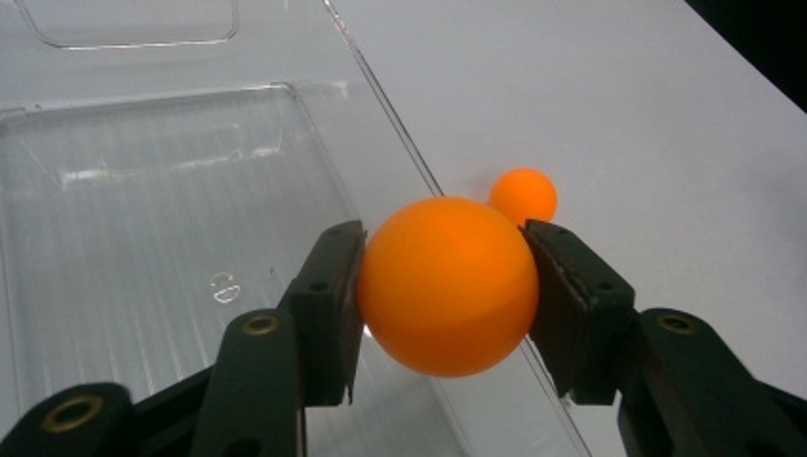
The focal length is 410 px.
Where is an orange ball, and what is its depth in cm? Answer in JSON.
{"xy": [448, 284], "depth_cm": 6.9}
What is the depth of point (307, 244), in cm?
21.5
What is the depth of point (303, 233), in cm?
21.7
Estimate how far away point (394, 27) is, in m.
0.34
